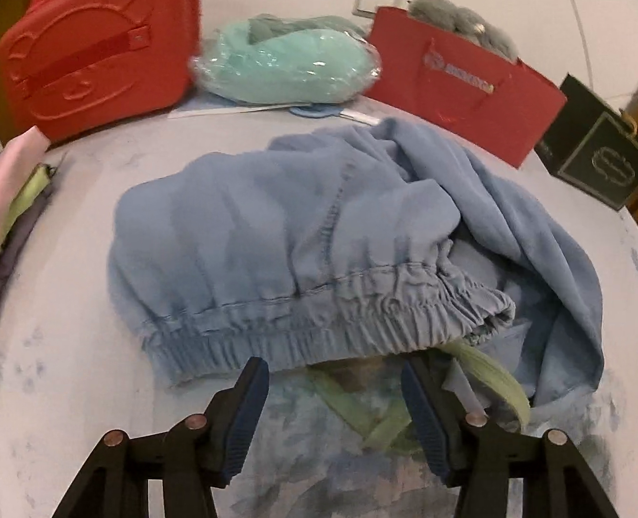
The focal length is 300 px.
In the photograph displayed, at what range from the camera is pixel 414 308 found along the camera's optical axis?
0.129 meters

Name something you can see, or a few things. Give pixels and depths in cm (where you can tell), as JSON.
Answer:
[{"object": "black gift bag", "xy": [600, 164]}, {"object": "red paper bag", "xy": [461, 97], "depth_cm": 33.4}, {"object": "pale green drawstring", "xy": [494, 370], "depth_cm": 13.3}, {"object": "red case", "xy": [97, 49]}, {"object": "elastic waistband", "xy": [336, 317], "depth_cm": 13.6}, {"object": "floral bedsheet", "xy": [73, 346]}]

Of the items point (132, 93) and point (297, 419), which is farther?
point (132, 93)

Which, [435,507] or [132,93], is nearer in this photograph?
[435,507]

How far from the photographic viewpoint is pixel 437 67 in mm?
315

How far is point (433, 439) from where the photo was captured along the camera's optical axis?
7.1 cm

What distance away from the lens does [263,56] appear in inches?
11.64

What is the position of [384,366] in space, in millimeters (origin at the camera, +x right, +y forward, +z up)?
(44, 187, -73)

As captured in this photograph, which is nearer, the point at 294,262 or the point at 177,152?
the point at 294,262

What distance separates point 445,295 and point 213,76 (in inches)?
14.52

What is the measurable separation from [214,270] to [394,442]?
0.506ft

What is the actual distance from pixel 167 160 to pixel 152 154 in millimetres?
32

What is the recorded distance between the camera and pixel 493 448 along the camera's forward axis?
0.055 metres

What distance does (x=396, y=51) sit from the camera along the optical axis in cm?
32.4

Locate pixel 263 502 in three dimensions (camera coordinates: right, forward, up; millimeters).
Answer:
(-37, 136, -151)

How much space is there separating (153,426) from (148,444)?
127 millimetres

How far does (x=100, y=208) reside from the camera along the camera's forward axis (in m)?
0.253

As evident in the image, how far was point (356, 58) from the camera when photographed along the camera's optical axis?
0.990 ft
